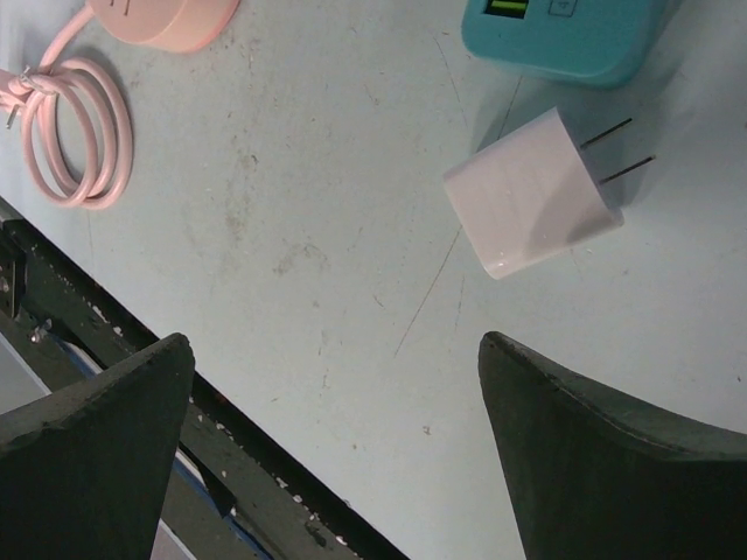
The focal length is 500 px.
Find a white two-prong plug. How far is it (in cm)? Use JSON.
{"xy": [533, 191], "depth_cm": 15.5}
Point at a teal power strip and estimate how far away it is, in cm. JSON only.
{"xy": [560, 35], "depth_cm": 13.9}
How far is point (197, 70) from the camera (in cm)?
26.5
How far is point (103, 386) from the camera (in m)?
0.100
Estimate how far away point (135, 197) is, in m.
0.320
